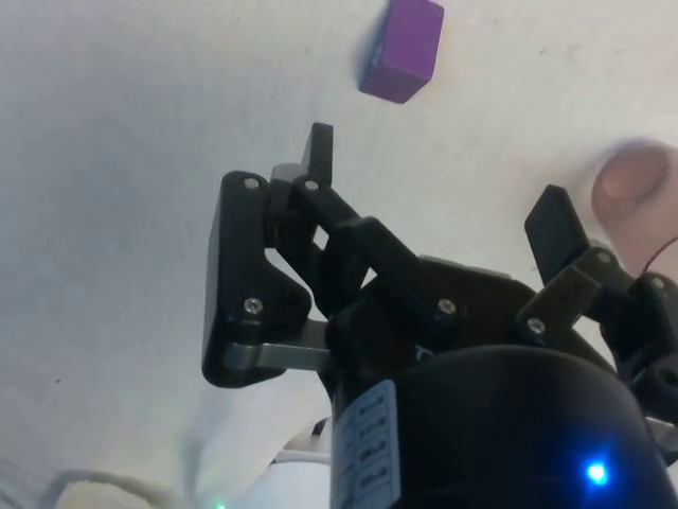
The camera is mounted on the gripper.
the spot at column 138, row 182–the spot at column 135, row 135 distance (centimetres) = 3.3
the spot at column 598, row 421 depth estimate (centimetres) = 11.1
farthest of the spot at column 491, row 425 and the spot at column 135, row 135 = spot at column 135, row 135
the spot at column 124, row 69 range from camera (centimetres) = 36.2
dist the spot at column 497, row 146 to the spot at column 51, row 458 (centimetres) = 46.3
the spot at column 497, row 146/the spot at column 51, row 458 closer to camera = spot at column 497, row 146
